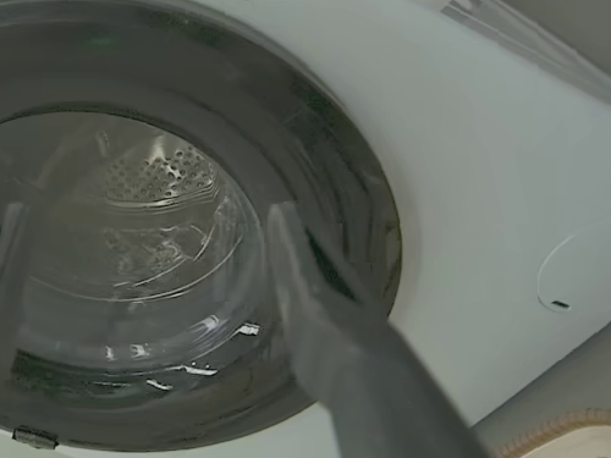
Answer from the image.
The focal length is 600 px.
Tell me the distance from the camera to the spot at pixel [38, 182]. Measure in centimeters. Around 50.5 cm
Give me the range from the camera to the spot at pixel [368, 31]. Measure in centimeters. Around 41.9 cm
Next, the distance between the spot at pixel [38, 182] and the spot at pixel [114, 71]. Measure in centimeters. Around 18.6 cm
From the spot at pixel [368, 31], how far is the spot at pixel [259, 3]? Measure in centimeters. Around 7.6 cm
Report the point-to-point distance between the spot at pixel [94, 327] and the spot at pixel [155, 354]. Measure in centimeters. Around 7.1 cm
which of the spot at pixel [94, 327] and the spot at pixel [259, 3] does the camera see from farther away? The spot at pixel [94, 327]
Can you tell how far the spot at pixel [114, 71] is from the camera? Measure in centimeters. Around 37.2 cm
